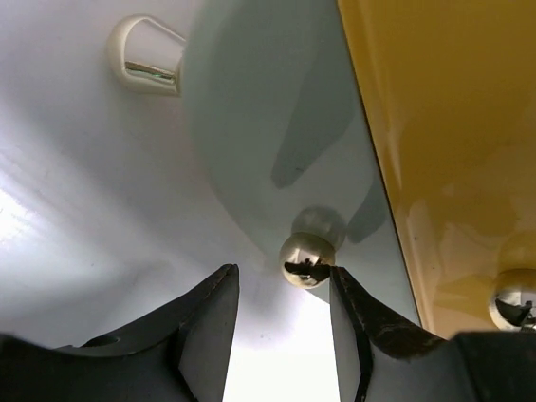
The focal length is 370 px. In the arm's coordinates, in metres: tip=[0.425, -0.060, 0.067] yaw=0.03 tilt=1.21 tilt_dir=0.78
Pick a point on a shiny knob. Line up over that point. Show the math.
Shiny knob: pixel (306, 257)
Where the gripper would land: (283, 273)
Error right in the picture ≈ -0.003 m
Error up in the picture ≈ 0.009 m
Picture right, in the arm's axes = (cos(yaw), sin(yaw)) = (cos(0.03), sin(0.03)) = (1.000, 0.030)
Picture up, in the arm's axes = (-sin(yaw), cos(yaw)) = (-0.030, 1.000)
Move = error right × picture right + error up × picture up = -0.003 × (1.000, 0.030) + 0.009 × (-0.030, 1.000) = (-0.003, 0.009) m
Target = tip + move = (0.425, -0.060) + (-0.003, 0.009) = (0.422, -0.051) m
Length of the move = √((-0.003)² + 0.009²) = 0.009 m
Lined up before the move (within 0.02 m)? 0.009 < 0.02, so yes
